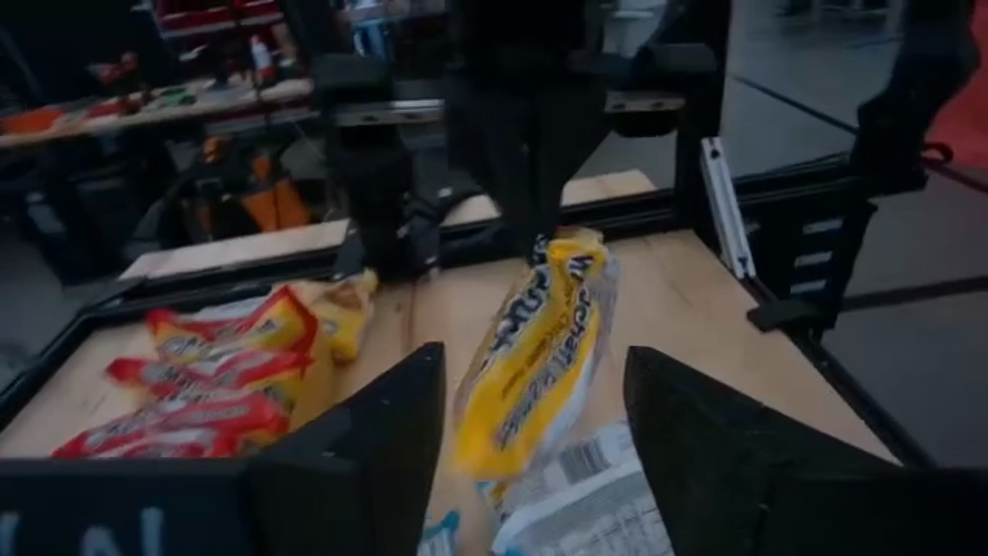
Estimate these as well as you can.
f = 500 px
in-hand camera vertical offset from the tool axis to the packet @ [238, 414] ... down by 13cm
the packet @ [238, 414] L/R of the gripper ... left
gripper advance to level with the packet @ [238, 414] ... 16cm
